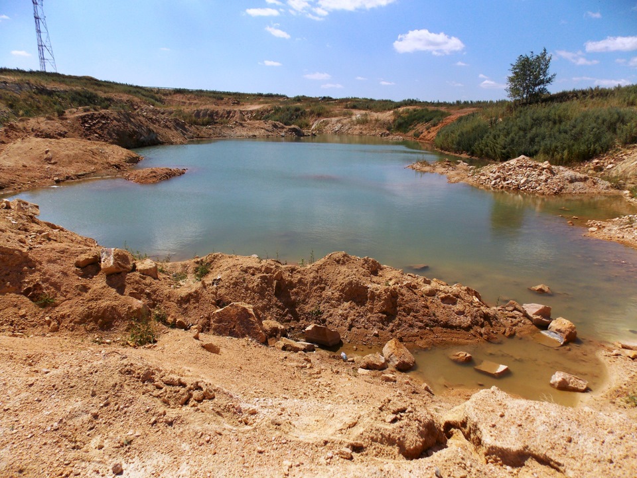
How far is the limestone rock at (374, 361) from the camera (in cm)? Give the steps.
Edges: (358, 363), (387, 364)
Real size ≈ 41.8 cm
Size in the image = sqrt((387 - 358)^2 + (364 - 363)^2) = 29 px
Focal length ≈ 390 px
Distance = focal length * real size / size in the image = 390 * 41.8 / 29 = 562.1 cm
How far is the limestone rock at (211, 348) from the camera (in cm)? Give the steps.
Edges: (201, 344), (220, 351)
Real size ≈ 25.8 cm
Size in the image = sqrt((220 - 201)^2 + (351 - 344)^2) = 20 px
Distance = focal length * real size / size in the image = 390 * 25.8 / 20 = 503.1 cm
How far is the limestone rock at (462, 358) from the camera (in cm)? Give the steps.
Edges: (449, 357), (472, 357)
Real size ≈ 34.8 cm
Size in the image = 472 - 449 = 23 px
Distance = focal length * real size / size in the image = 390 * 34.8 / 23 = 590.1 cm
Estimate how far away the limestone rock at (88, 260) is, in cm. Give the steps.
Edges: (74, 264), (99, 255)
Real size ≈ 41.2 cm
Size in the image = sqrt((99 - 74)^2 + (264 - 255)^2) = 27 px
Distance = focal length * real size / size in the image = 390 * 41.2 / 27 = 595.1 cm
